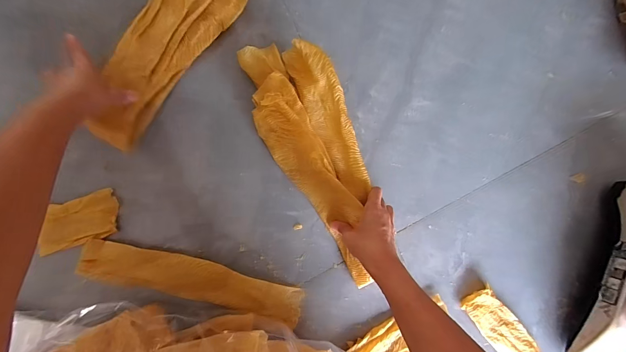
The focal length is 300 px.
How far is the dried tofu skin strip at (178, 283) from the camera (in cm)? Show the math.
Opposite edges: (81, 252), (300, 306)
True span ≈ 33.6 cm
Span in pixels = √((300 - 81)² + (306 - 252)²) = 226 px
Depth = focal length × true span / span in pixels = 300 × 33.6 / 226 = 44.6 cm
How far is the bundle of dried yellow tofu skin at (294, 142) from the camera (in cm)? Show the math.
Opposite edges: (292, 42), (365, 286)
True span ≈ 38.7 cm
Span in pixels = √((365 - 292)² + (286 - 42)²) = 255 px
Depth = focal length × true span / span in pixels = 300 × 38.7 / 255 = 45.5 cm
